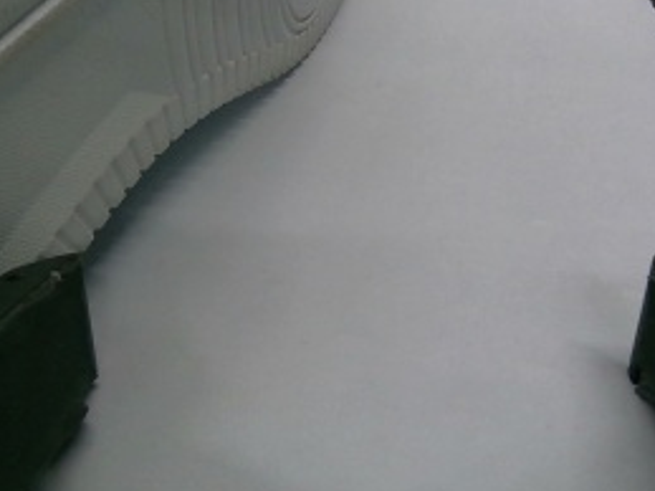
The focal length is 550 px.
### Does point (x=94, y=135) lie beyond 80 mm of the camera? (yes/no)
Yes.

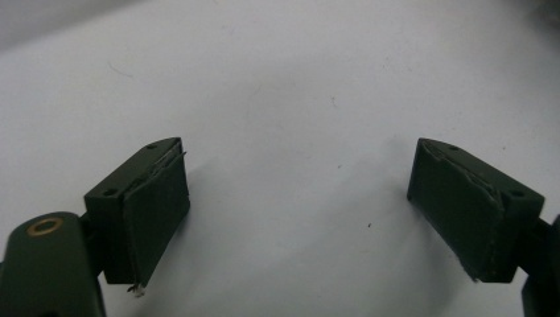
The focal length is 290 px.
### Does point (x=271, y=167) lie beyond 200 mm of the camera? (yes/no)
No.

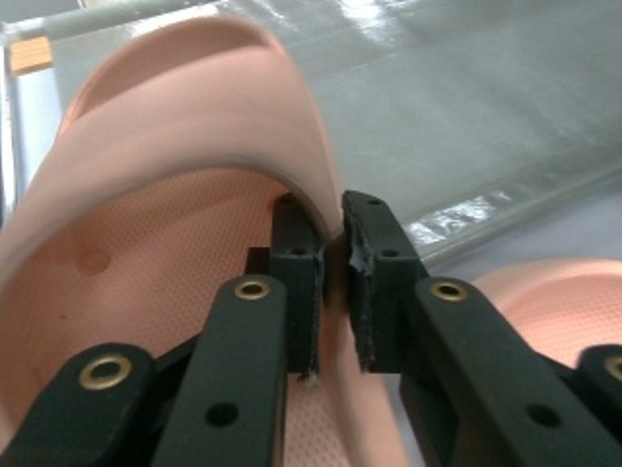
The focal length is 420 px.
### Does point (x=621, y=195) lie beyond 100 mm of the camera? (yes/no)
Yes.

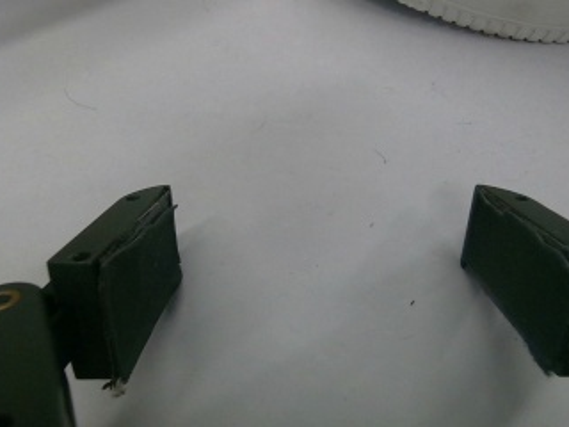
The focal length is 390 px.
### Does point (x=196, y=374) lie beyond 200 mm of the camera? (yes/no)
No.

